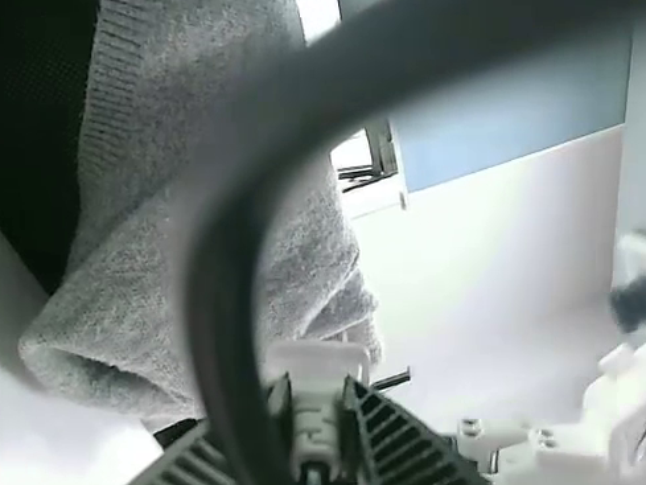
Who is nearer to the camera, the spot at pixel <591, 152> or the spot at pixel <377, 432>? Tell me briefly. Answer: The closer one is the spot at pixel <377, 432>.
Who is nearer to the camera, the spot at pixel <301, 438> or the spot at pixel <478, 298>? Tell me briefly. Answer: The closer one is the spot at pixel <301, 438>.
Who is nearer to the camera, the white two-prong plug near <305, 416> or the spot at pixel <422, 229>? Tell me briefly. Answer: The closer one is the white two-prong plug near <305, 416>.
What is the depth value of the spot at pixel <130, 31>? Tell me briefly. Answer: Maybe 372 mm.
